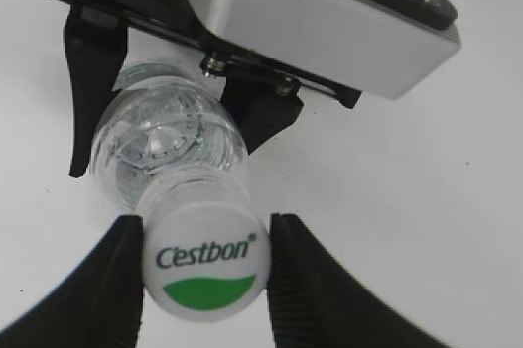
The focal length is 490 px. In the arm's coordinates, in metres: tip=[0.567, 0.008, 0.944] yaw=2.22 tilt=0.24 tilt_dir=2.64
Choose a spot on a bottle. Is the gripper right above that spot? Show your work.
Bottle: at (169, 157)
Going straight down, the gripper lands at: (208, 253)
Offset right in the image ≈ 0.000 m
Offset up in the image ≈ 0.008 m
Image right, in the arm's axes = (cos(yaw), sin(yaw)) = (cos(2.22), sin(2.22)) = (-0.605, 0.797)
Image up, in the arm's axes = (-sin(yaw), cos(yaw)) = (-0.797, -0.605)
Move = offset right * image right + offset up * image up = 0.000 * (-0.605, 0.797) + 0.008 * (-0.797, -0.605) = (-0.006, -0.005) m
Target = tip + move = (0.567, 0.008) + (-0.006, -0.005) = (0.561, 0.003) m
Length of the move = sqrt((-0.006)^2 + (-0.005)^2) = 0.008 m
Lined up (within 0.02 m)? 0.008 < 0.02, so yes
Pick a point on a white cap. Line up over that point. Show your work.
White cap: at (206, 243)
Going straight down, the gripper lands at: (208, 253)
Offset right in the image ≈ -0.002 m
Offset up in the image ≈ 0.009 m
Image right, in the arm's axes = (cos(yaw), sin(yaw)) = (cos(2.22), sin(2.22)) = (-0.605, 0.797)
Image up, in the arm's axes = (-sin(yaw), cos(yaw)) = (-0.797, -0.605)
Move = offset right * image right + offset up * image up = -0.002 * (-0.605, 0.797) + 0.009 * (-0.797, -0.605) = (-0.006, -0.007) m
Target = tip + move = (0.567, 0.008) + (-0.006, -0.007) = (0.561, 0.001) m
Length of the move = sqrt((-0.006)^2 + (-0.007)^2) = 0.009 m
Already lined up (within 0.02 m)? 0.009 < 0.02, so yes
